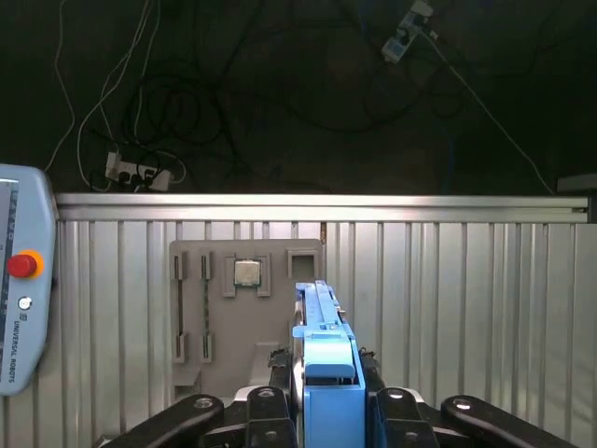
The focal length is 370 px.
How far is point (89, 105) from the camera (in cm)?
131.2
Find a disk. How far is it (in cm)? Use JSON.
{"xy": [298, 365], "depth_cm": 13.7}
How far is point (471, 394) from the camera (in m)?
0.521
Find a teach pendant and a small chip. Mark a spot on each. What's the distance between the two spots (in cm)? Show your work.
Teach pendant: at (19, 281), depth ~ 46.3 cm
Small chip: at (247, 273), depth ~ 48.7 cm
Offset across the image ~ 28.8 cm
Depth offset = 48.7 - 46.3 = 2.4 cm
Distance = sqrt(offset across the image**2 + depth offset**2) = sqrt(28.8**2 + 2.4**2) = 28.9 cm
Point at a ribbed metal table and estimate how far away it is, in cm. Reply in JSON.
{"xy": [448, 309], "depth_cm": 51.8}
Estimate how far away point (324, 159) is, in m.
1.319
